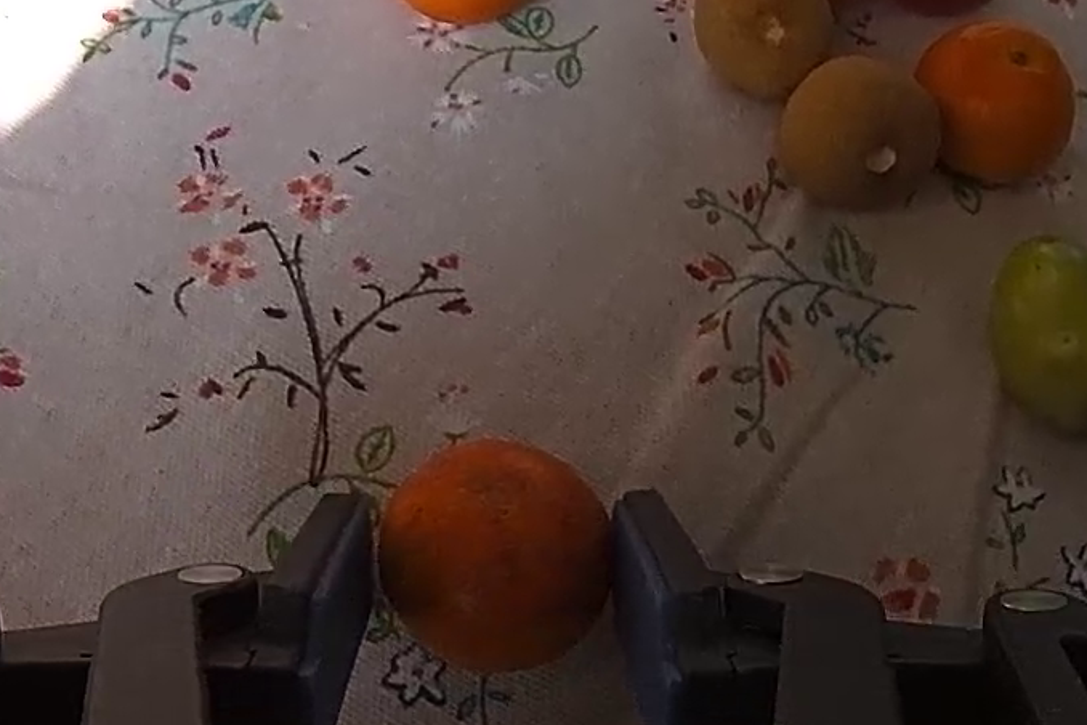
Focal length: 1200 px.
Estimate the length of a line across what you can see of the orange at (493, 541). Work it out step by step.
Real size ≈ 3.0 cm
Opposite edges: (493, 437), (493, 672)
Apparent size = 672 - 437 = 235 px
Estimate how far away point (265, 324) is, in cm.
18.9
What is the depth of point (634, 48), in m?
0.234
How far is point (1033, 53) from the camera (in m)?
0.210
